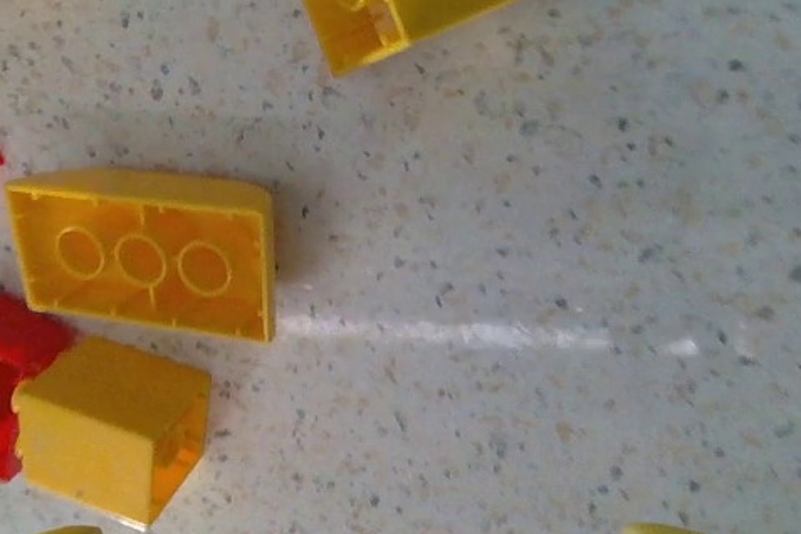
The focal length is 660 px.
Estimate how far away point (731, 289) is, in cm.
13.7
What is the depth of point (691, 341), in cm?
14.4
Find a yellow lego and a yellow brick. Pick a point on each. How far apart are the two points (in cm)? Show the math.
Yellow lego: pixel (158, 249), depth ≈ 14.4 cm
Yellow brick: pixel (115, 415), depth ≈ 16.3 cm
Difference across the image ≈ 4.3 cm
Depth difference = 16.3 - 14.4 = 1.9 cm
Distance = √(difference across the image² + depth difference²) = √(4.3² + 1.9²) = 4.7 cm
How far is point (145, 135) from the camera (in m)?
0.158
